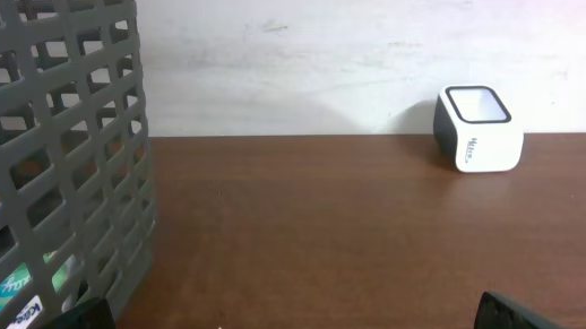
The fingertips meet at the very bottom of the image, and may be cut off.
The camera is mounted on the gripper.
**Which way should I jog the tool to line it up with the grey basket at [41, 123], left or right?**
Looks like left.

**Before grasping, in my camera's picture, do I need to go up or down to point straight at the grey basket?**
Go up.

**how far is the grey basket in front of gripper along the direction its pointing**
It's 98 millimeters.

